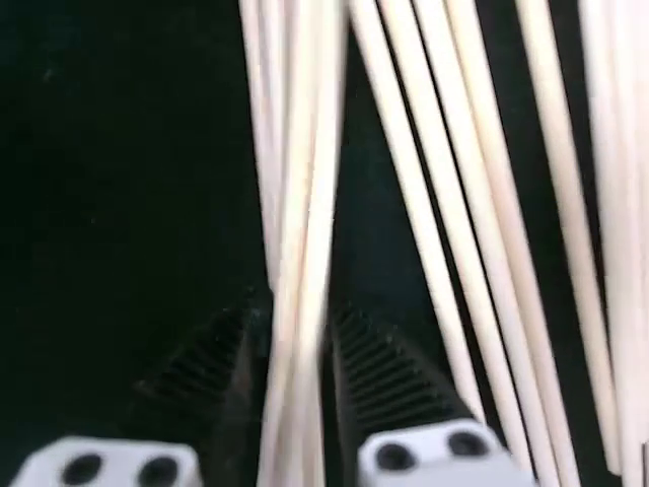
Query: Judge whether the spot at (302, 240) lies more than 3 in away from the camera. (Y/N)
Result: Y
Query: Which one is more distant from the lens: the spot at (481, 466) or the spot at (533, 30)?
Result: spot at (533, 30)
Query: What depth does the camera see the spot at (348, 339) at (inches)? Number only.
Result: 4.2
Query: Give the depth of the spot at (230, 355) relative to the camera. Report lengths in inches. Number only.
Result: 4.0
Query: How far is the spot at (517, 106) from where the picture was taken (inches)? Number only.
Result: 4.3
Query: Camera-to-spot at (48, 347) range (inches)? Number only.
Result: 4.9
Query: What's the spatial distance between the spot at (48, 347) and the spot at (517, 106) (inches)? Number only.
Result: 5.3
